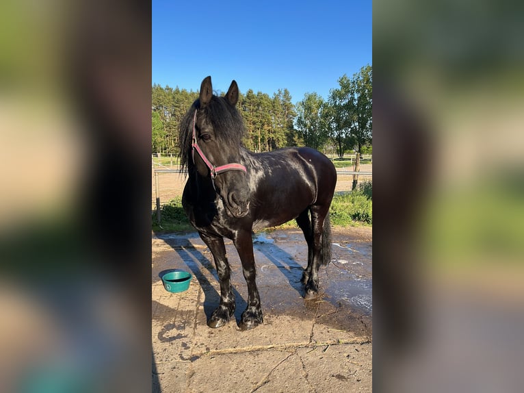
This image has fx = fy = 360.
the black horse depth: 2.70 metres
